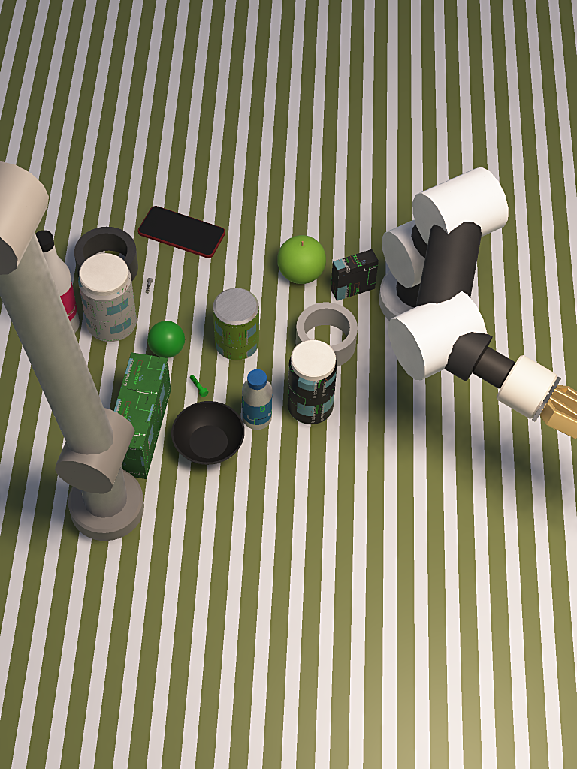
(1) Depth of the bowl at (207,432) from the viewer? (Unit: feet) Digits only.
Solution: 7.0
(2) depth from camera for the can at (236,324)
(Unit: feet) Digits only.
Solution: 7.0
(3) i need the depth for the ball at (166,339)
(Unit: feet) Digits only.
Solution: 7.1
(4) Say which is more distant from the camera: point (133,227) or point (361,595).
Solution: point (133,227)
